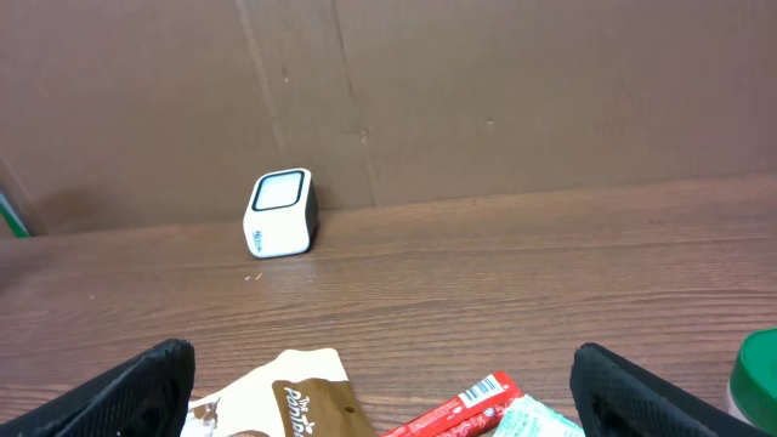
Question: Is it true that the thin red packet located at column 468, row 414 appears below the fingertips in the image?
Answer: Yes.

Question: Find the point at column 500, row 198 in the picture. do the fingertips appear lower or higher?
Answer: In the picture, the fingertips appear lower than the point at column 500, row 198.

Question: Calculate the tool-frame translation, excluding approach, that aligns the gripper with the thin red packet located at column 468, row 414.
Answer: Shift 5.7 cm to the right and 16.8 cm down.

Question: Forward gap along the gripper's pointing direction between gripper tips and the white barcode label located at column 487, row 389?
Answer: I'd say 14.0 cm.

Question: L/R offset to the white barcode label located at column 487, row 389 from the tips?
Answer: Maybe 7.5 cm to the right.

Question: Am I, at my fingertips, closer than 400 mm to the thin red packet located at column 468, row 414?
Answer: yes

